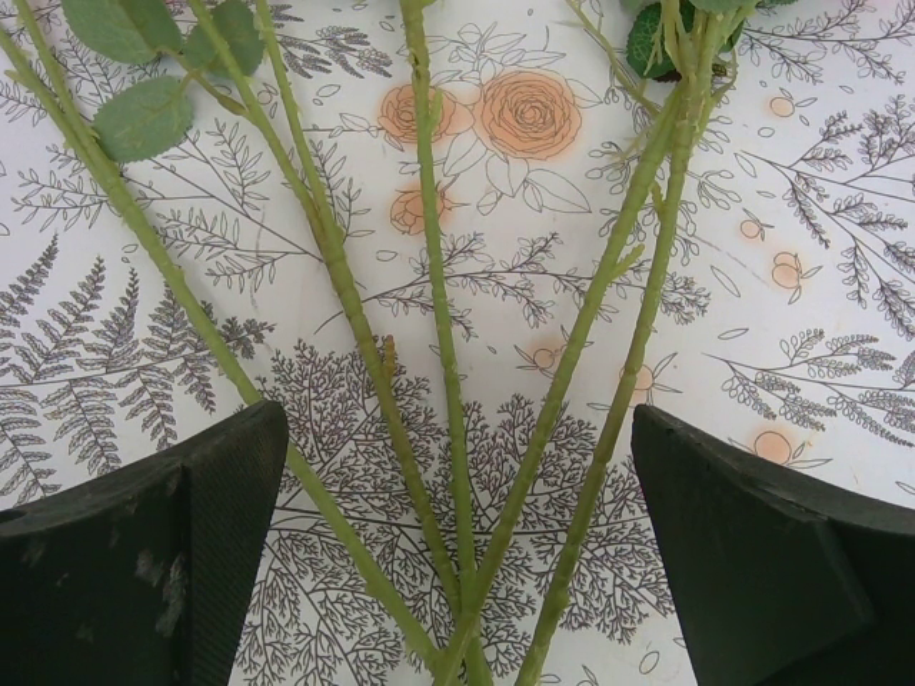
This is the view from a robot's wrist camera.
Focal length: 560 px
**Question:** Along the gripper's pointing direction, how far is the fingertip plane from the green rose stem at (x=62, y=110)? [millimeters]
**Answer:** Around 112 mm forward.

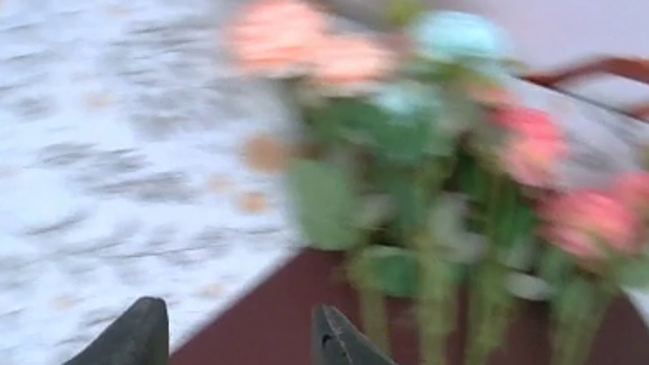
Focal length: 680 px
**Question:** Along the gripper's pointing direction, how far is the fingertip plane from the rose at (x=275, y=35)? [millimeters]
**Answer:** Around 310 mm forward.

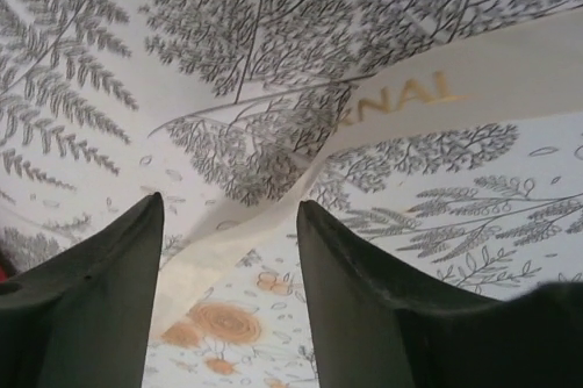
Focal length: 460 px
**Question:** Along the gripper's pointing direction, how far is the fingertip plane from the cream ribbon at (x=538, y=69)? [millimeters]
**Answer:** Around 8 mm forward.

